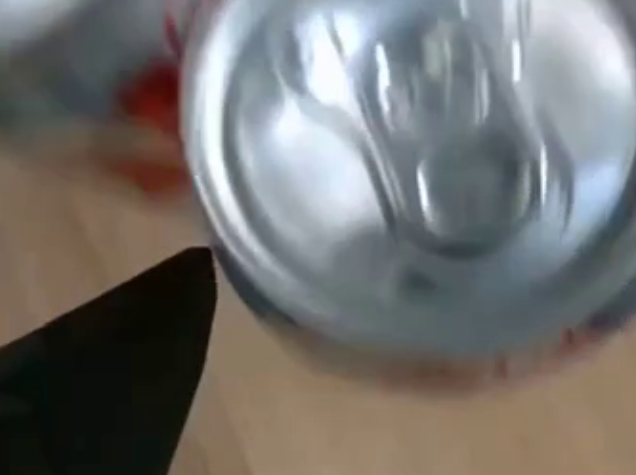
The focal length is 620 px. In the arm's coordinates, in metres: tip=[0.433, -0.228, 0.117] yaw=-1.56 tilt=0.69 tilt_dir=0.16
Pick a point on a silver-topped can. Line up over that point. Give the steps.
Silver-topped can: pixel (438, 128)
Where the gripper would land: (447, 273)
Offset right in the picture ≈ 0.000 m
Offset up in the picture ≈ 0.010 m
Picture right, in the arm's axes = (cos(yaw), sin(yaw)) = (cos(-1.56), sin(-1.56)) = (0.011, -1.000)
Picture up, in the arm's axes = (-sin(yaw), cos(yaw)) = (1.000, 0.011)
Move = offset right · picture right + offset up · picture up = 0.000 · (0.011, -1.000) + 0.010 · (1.000, 0.011) = (0.010, 0.000) m
Goal = tip + move = (0.433, -0.228) + (0.010, 0.000) = (0.443, -0.228) m
Distance to move = √(0.010² + 0.000²) = 0.010 m
Lined up before the move (within 0.02 m)? 0.010 < 0.02, so yes
